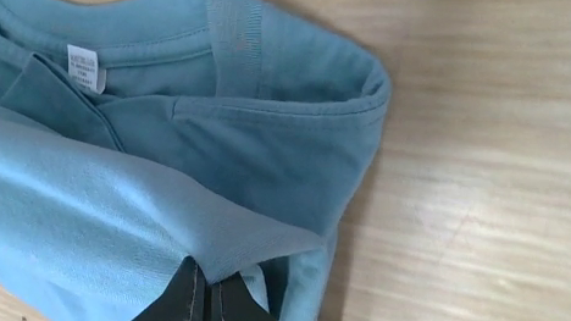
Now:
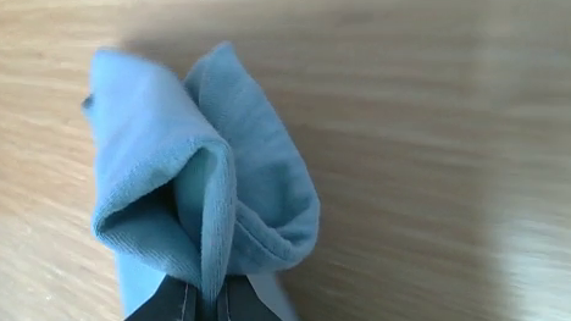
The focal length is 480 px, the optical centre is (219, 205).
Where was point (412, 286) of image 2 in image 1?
[454, 38]
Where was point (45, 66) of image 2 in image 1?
out of view
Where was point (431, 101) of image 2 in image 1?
out of view
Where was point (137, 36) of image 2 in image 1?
out of view
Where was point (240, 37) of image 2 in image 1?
out of view
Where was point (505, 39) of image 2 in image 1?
out of view
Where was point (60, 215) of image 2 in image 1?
out of view
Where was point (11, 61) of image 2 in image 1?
out of view
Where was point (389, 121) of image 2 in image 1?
out of view
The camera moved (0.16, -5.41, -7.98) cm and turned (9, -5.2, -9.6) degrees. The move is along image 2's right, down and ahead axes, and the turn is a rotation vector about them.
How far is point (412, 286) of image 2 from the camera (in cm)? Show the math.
In image 1: (454, 38)
Lens distortion: small
With the camera's turn undone = (454, 38) rotated by (-9, 5.2, 9.6) degrees = (520, 157)
Shift in y = 157 - 286 = -129 px
Pixels from centre = 157 - 205 = -48 px
Depth = (focal length * move down - pixels from centre * move ahead) / shift = (480 * (-5.41) - (-48) * (-7.98)) / (-129) = (-2596.8 - 383.04) / (-129) = -2979.84 / (-129) = 23.1 cm
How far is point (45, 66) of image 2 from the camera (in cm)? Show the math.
In image 1: out of view, so can't triangulate
Depth by eye ~ 39.4 cm
